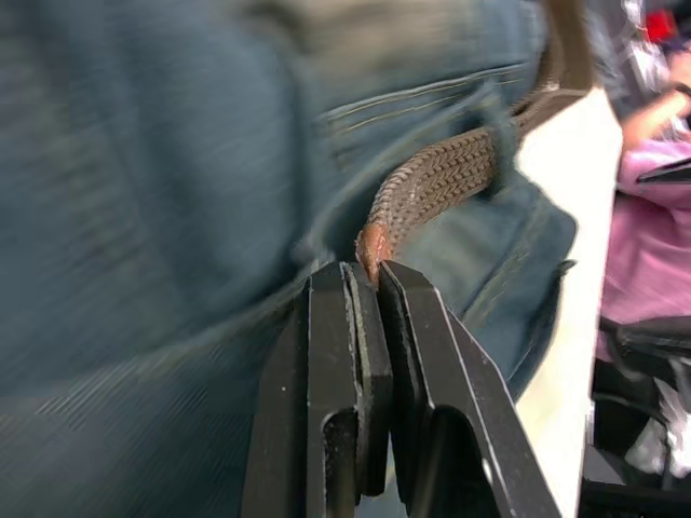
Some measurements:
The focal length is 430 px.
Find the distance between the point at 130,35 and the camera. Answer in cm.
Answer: Roughly 9.2 centimetres from the viewpoint.
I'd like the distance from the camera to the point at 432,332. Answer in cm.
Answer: Depth: 6.7 centimetres.
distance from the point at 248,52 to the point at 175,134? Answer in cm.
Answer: They're about 3.2 centimetres apart.
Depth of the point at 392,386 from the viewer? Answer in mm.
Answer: Roughly 63 millimetres from the viewpoint.
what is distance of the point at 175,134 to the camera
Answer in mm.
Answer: It's 95 millimetres away.
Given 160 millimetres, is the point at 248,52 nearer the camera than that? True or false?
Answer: true
